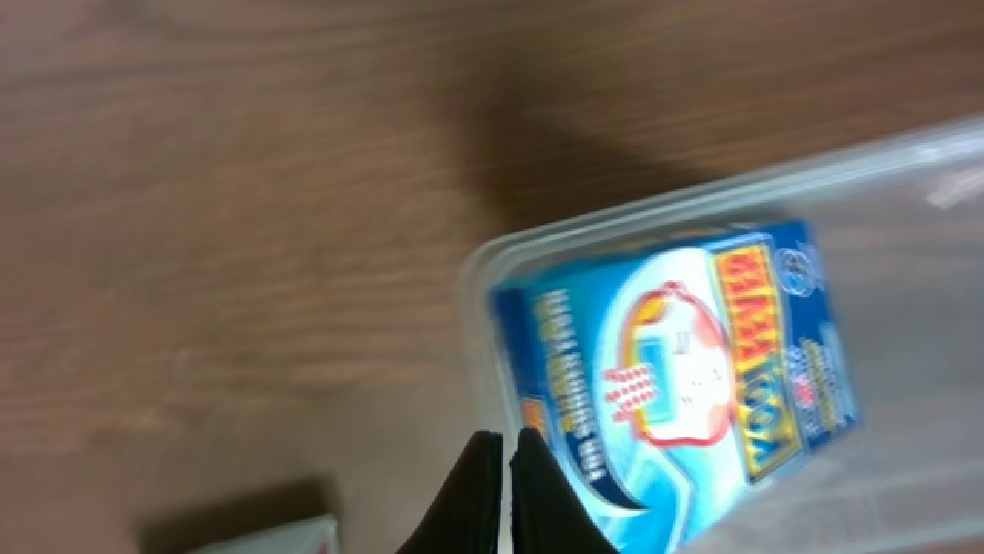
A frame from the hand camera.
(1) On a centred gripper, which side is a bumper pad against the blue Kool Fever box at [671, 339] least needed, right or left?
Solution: Left.
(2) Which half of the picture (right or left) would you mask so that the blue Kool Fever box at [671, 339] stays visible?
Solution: Left.
